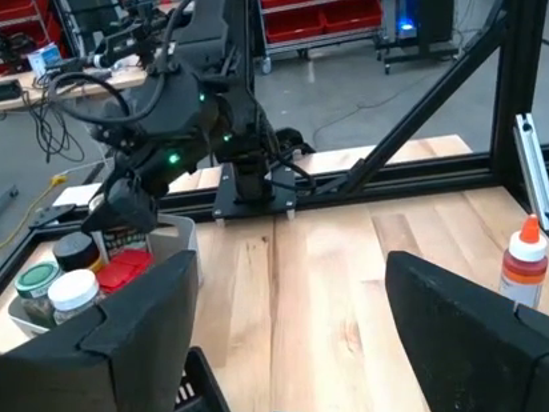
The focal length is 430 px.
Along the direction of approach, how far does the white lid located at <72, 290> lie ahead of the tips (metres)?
About 0.251 metres.
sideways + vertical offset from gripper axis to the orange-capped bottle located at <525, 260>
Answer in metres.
It's 0.224 metres to the right and 0.122 metres down.
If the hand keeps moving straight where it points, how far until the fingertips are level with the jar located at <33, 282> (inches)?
About 10.9 inches, forward only.
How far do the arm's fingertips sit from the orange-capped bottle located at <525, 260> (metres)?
Close to 0.347 metres.
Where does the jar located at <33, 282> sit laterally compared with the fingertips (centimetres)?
Roughly 23.2 centimetres to the left.
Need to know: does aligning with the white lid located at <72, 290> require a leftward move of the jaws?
yes
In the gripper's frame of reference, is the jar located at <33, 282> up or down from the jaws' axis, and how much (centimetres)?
The TCP, moving up or down in gripper coordinates to center on the jar located at <33, 282>, needs to go 16.9 centimetres down.
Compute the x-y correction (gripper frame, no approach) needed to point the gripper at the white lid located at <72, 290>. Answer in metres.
To center the white lid located at <72, 290> on the tool axis, the gripper moves 0.182 metres to the left and 0.162 metres down.
